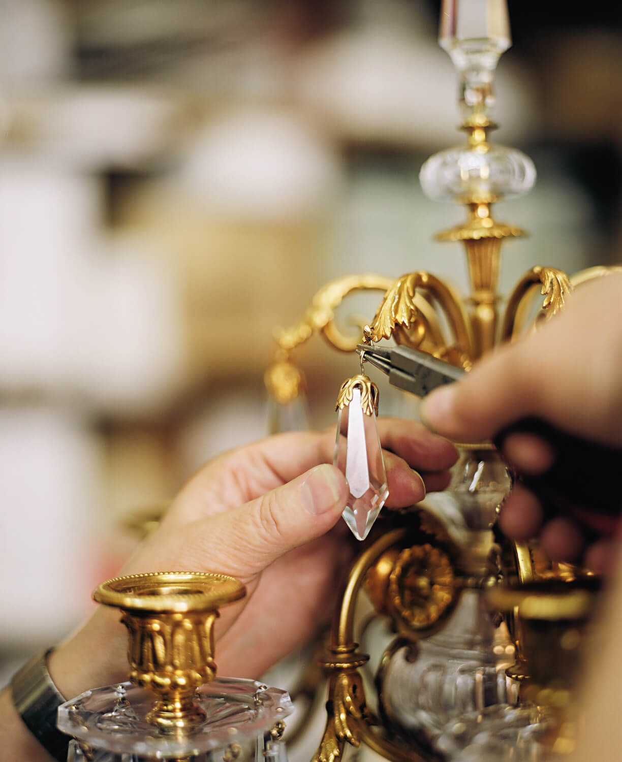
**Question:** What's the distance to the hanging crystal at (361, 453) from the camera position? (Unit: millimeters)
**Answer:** 515 mm

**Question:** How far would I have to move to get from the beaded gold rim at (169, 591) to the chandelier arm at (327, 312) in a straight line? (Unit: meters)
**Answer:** 0.220 m

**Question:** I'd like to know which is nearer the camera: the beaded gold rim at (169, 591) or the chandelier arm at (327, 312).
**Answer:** the beaded gold rim

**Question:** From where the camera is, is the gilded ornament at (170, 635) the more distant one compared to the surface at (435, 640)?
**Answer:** no

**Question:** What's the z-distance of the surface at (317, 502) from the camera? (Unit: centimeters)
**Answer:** 52.5 cm

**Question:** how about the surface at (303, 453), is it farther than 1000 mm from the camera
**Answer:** no

